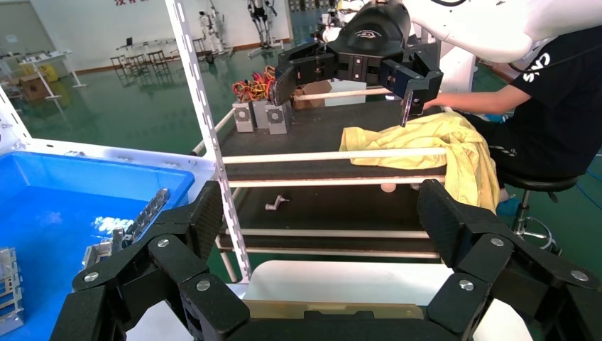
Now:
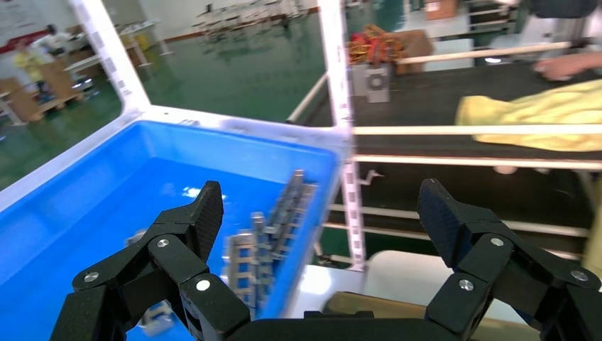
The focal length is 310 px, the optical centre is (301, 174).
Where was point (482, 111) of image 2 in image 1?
[356, 140]
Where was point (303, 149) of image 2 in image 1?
[163, 171]
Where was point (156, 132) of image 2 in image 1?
[31, 162]
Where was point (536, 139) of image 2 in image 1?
[392, 160]
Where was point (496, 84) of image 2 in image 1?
[372, 117]
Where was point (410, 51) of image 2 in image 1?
[307, 89]
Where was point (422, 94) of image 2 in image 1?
[316, 126]
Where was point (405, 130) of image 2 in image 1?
[292, 157]
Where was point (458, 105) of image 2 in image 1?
[342, 135]
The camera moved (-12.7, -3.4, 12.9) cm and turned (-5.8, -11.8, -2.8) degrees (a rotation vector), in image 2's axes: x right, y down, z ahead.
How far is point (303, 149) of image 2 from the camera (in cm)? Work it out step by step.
In image 1: (163, 171)
Lens distortion: small
With the camera's turn undone = (163, 171) rotated by (5.8, 11.8, 2.8) degrees = (234, 136)
Parallax in x = 234 − 303 = -69 px
Pixels from centre = 234 − 301 = -67 px
Depth = (focal length × move right − pixels from centre × move ahead) / parallax = (310 × (-12.7) − (-67) × 12.9) / (-69) = (-3937 − (-864.3)) / (-69) = -3072.7 / (-69) = 44.5 cm
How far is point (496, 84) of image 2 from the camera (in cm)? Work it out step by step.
In image 1: (372, 117)
Lens distortion: small
With the camera's turn undone = (372, 117) rotated by (5.8, 11.8, 2.8) degrees = (450, 84)
Parallax in x = 450 − 496 = -46 px
Pixels from centre = 450 − 301 = 149 px
Depth = (focal length × move right − pixels from centre × move ahead) / parallax = (310 × (-12.7) − 149 × 12.9) / (-46) = (-3937 − 1922.1) / (-46) = -5859.1 / (-46) = 127.4 cm
